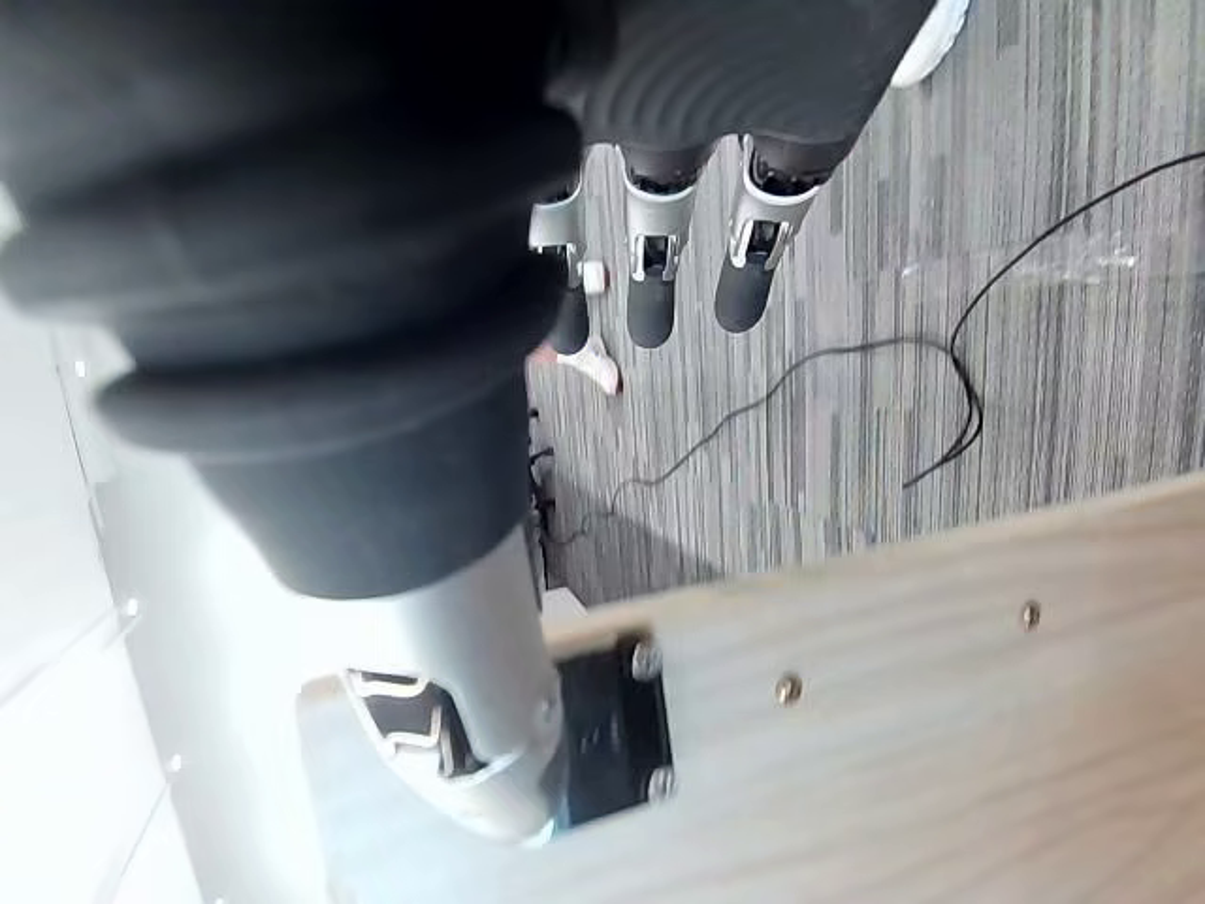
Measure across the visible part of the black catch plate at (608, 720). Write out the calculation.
Physical size ≈ 4.3 cm
Endpoints: (600, 646), (618, 812)
Size in the image = √((618 − 600)² + (812 − 646)²) = 167 px
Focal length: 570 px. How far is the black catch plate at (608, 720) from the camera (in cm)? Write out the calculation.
Distance = focal length × physical size ÷ size in the image = 570 × 4.3 ÷ 167 = 14.7 cm
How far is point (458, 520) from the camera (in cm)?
6.5
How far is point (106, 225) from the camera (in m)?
0.04
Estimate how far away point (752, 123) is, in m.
0.07
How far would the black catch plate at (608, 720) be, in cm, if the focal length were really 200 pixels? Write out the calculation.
Distance = focal length × physical size ÷ size in the image = 200 × 4.3 ÷ 167 = 5.1 cm
